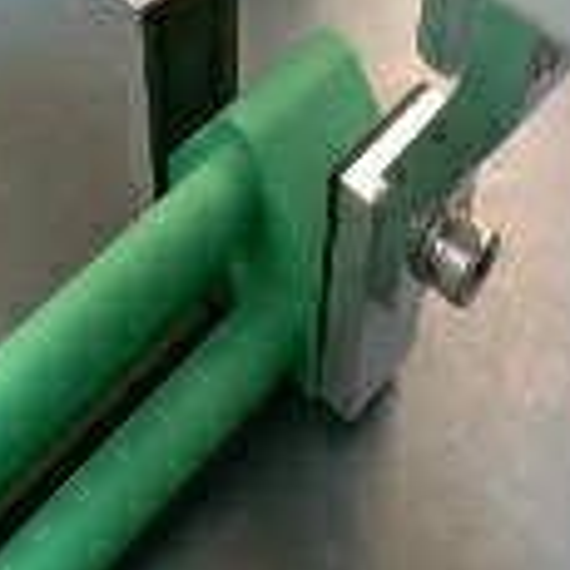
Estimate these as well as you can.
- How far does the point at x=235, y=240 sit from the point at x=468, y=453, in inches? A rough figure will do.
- Close to 2in.
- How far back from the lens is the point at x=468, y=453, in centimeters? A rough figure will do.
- Estimated at 14cm.
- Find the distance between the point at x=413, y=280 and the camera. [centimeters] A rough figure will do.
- I'd estimate 13cm.
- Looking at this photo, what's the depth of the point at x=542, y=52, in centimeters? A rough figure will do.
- I'd say 11cm.
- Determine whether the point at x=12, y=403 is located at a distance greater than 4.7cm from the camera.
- Yep
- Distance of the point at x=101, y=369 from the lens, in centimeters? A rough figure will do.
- The point at x=101, y=369 sits about 12cm away.
